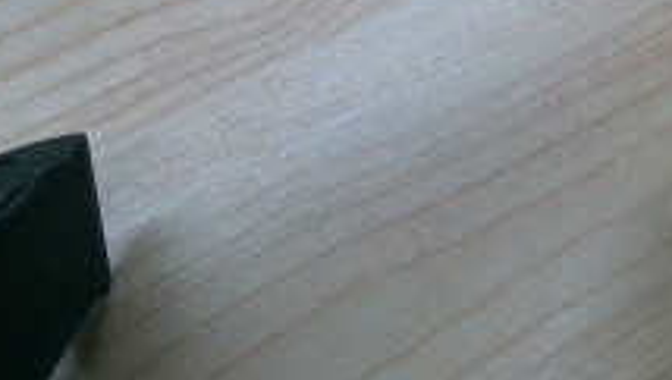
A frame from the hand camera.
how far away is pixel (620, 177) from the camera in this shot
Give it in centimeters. About 10.5 centimetres.
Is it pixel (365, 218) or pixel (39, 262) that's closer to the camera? Pixel (39, 262).
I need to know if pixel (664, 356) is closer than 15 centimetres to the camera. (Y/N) Y.
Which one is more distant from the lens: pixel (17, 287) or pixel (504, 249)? Pixel (504, 249).
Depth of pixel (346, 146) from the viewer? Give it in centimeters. About 10.9 centimetres.
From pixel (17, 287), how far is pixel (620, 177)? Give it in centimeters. About 8.5 centimetres.
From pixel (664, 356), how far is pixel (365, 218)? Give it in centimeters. About 4.7 centimetres.
